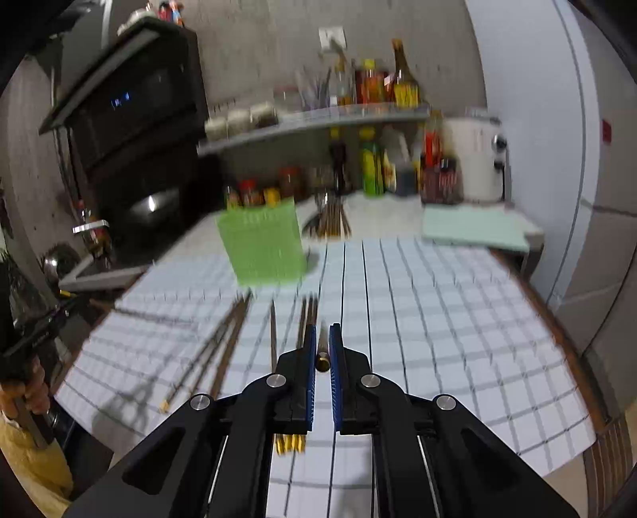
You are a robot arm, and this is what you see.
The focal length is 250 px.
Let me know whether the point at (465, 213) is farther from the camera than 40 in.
no
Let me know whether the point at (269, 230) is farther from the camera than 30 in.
no
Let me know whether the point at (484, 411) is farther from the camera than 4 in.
yes
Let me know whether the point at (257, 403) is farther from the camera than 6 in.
no
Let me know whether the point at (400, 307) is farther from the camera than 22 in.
no
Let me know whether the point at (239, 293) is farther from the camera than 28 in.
no
